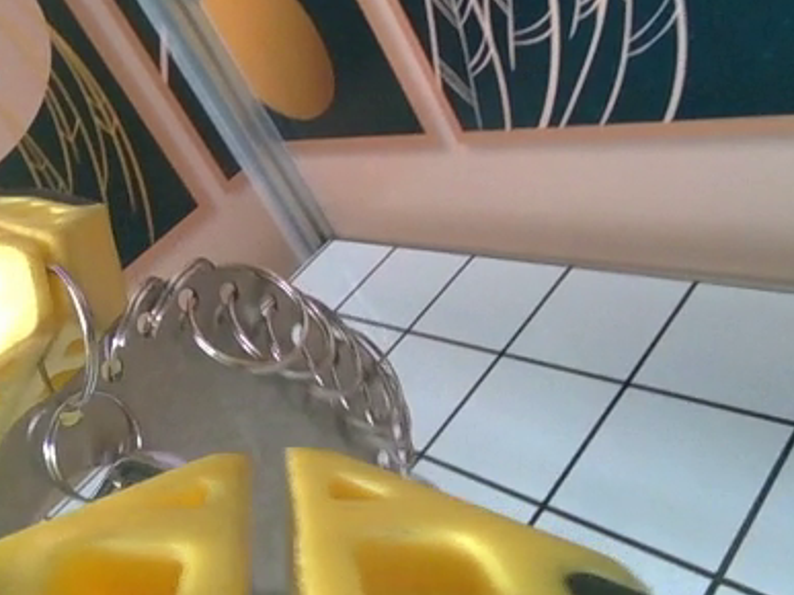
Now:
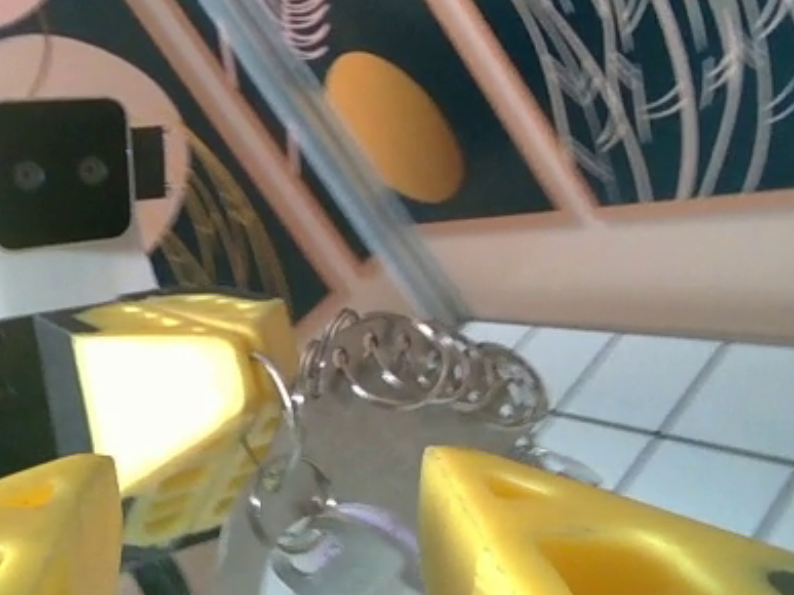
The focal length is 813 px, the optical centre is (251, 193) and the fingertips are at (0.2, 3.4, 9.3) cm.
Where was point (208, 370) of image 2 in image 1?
out of view
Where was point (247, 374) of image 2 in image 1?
[42, 289]
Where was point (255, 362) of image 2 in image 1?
[52, 275]
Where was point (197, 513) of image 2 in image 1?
out of view
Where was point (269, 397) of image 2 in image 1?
[69, 316]
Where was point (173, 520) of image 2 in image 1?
out of view
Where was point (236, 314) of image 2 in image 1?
[43, 220]
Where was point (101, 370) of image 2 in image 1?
out of view
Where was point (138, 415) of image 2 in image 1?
out of view
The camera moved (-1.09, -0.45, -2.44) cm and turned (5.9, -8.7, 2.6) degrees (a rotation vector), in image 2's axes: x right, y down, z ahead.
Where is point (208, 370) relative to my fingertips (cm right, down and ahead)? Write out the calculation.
In image 1: out of view, so can't triangulate
Depth: about 15.1 cm
Right of the camera = (x - centre x) * depth / focal length = (208 - 251) * 15.1 / 813 = -0.8 cm
Down from the camera = (y - centre y) * depth / focal length = (370 - 193) * 15.1 / 813 = 3.3 cm
From the fingertips = (right, down, depth) - fingertips = (-0.8, 3.3, 15.1) - (0.2, 3.4, 9.3) = (-1.0, -0.1, 5.8) cm
Would the fingertips close on that exact spot? no
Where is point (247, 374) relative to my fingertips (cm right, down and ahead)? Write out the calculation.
In image 1: (42, 289)
Lens distortion: small
Corrected for the turn = (42, 289) rotated by (-5.9, 8.7, -2.6) degrees = (174, 378)
Disparity in x = 174 - 247 = -73 px
Pixels from centre = 174 - 251 = -77 px
Depth = (focal length * move right - pixels from centre * move ahead) / disparity = (813 * (-1.09) - (-77) * (-2.44)) / (-73) = (-886.17 - 187.88) / (-73) = -1074.05 / (-73) = 14.7 cm
Right of the camera = (x - centre x) * depth / focal length = (247 - 251) * 14.7 / 813 = -0.1 cm
Down from the camera = (y - centre y) * depth / focal length = (374 - 193) * 14.7 / 813 = 3.3 cm
From the fingertips = (right, down, depth) - fingertips = (-0.1, 3.3, 14.7) - (0.2, 3.4, 9.3) = (-0.3, -0.1, 5.4) cm
Would the fingertips close on that exact spot? no
